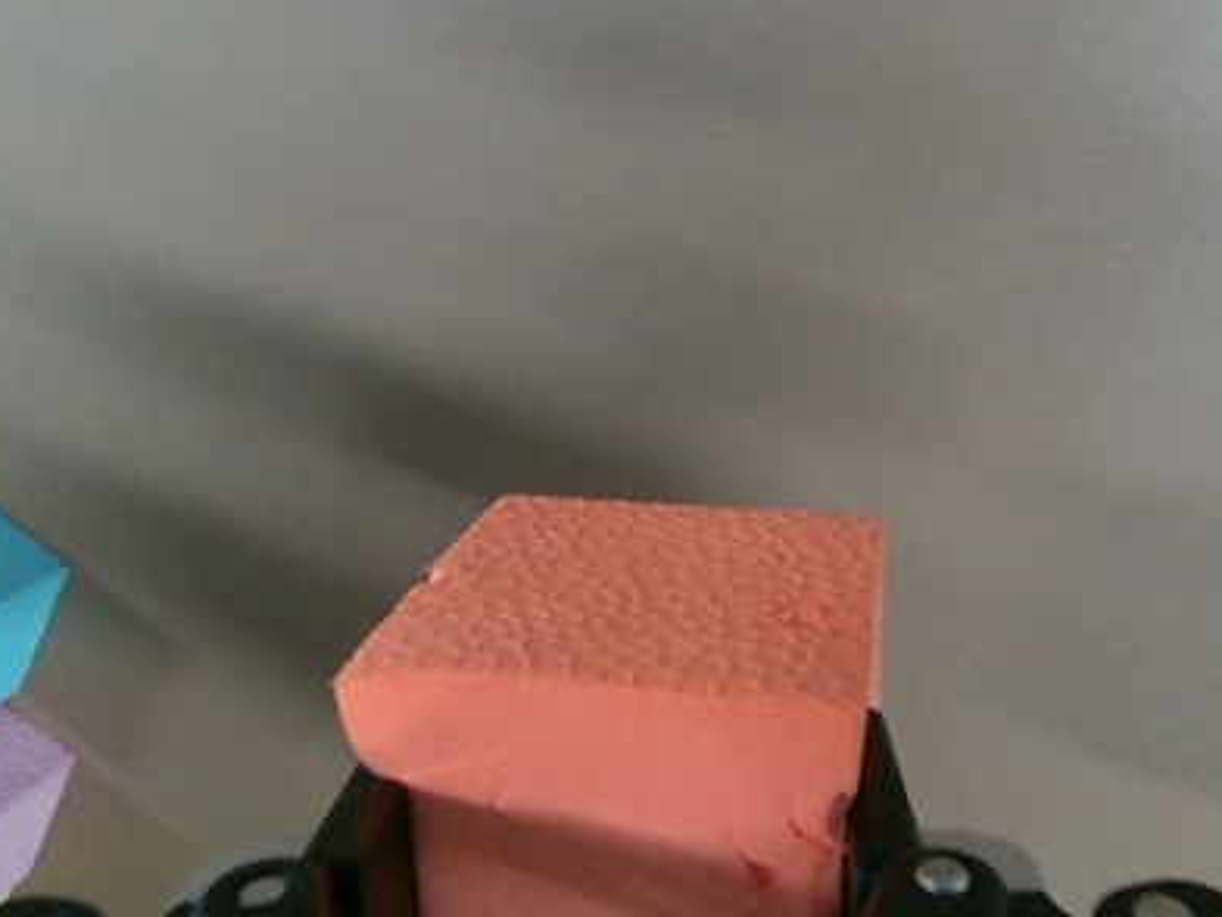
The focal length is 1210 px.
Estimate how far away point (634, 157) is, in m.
0.308
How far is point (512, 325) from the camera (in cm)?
32.9
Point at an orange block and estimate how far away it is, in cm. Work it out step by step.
Location: (621, 693)
Edge pixels: (403, 781), (855, 781)
Size in the image = 855 - 403 = 452 px
Real size ≈ 5.1 cm
Distance = focal length * real size / size in the image = 1210 * 5.1 / 452 = 13.7 cm
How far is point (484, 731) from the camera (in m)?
0.130
